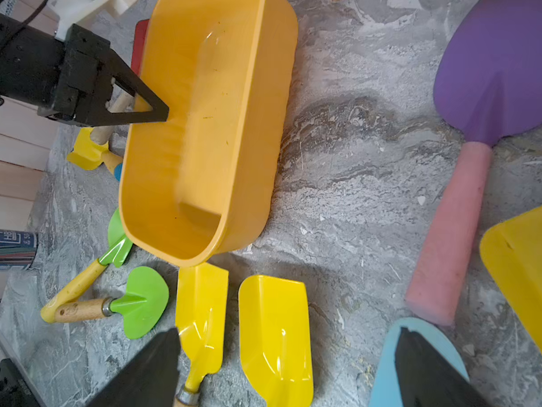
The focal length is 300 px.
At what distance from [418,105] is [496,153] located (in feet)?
0.201

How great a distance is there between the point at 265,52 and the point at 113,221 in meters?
0.320

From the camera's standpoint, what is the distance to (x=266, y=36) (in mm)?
222

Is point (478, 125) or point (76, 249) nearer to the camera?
point (478, 125)

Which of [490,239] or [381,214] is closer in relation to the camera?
[490,239]

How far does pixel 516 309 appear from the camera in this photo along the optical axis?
0.516ft

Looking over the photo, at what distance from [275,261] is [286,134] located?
111 millimetres

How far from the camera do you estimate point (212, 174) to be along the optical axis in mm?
331

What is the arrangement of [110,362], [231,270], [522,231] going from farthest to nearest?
[110,362]
[231,270]
[522,231]

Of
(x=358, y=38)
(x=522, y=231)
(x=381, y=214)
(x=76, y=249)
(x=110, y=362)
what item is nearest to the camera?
(x=522, y=231)

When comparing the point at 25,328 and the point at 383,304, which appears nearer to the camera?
the point at 383,304

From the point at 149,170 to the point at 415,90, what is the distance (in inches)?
10.77

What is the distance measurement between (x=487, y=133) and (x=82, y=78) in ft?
0.975

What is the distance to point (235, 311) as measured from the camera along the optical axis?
0.286 m

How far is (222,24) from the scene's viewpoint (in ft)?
1.074

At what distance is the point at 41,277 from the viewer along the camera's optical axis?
549 millimetres

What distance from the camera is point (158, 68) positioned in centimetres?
32.3

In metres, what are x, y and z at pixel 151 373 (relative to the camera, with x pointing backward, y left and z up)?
(-0.083, 0.030, -0.040)

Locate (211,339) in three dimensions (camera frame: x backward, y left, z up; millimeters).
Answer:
(-292, 54, -115)

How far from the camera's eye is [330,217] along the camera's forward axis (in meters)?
0.245

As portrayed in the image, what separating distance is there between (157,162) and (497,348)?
329mm

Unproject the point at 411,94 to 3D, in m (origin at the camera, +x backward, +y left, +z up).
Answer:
(-0.221, -0.109, 0.079)

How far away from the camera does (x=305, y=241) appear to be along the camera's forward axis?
0.256 metres
